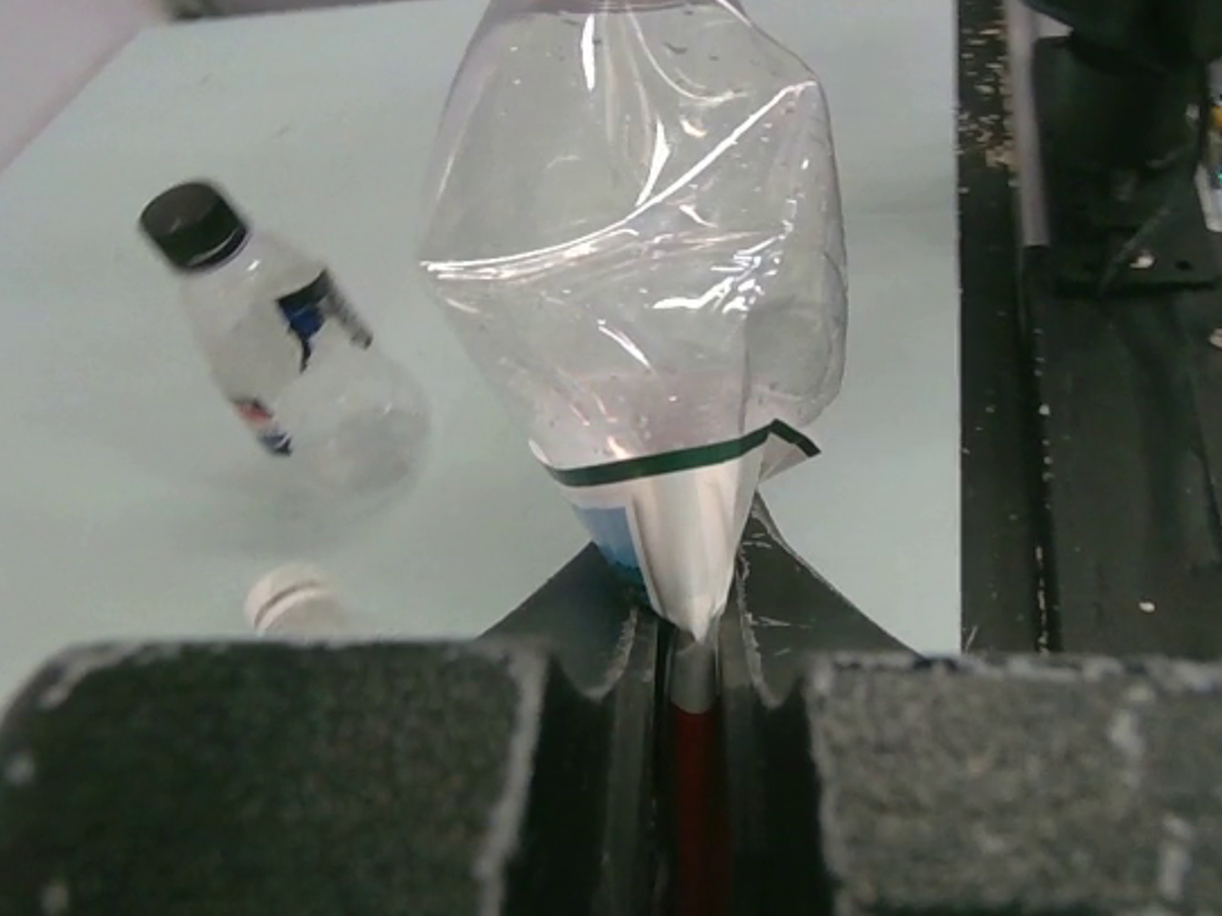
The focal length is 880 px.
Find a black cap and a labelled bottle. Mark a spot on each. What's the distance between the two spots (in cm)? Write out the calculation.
Black cap: at (194, 228), depth ≈ 29.8 cm
Labelled bottle: at (300, 370), depth ≈ 33.6 cm
Gap in the image plane ≈ 5.2 cm
Depth gap = 33.6 - 29.8 = 3.8 cm
Straight-line distance = sqrt(gap in the image plane^2 + depth gap^2) = sqrt(5.2^2 + 3.8^2) = 6.4 cm
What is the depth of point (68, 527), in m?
0.43
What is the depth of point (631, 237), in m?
0.09
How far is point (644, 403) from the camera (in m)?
0.09
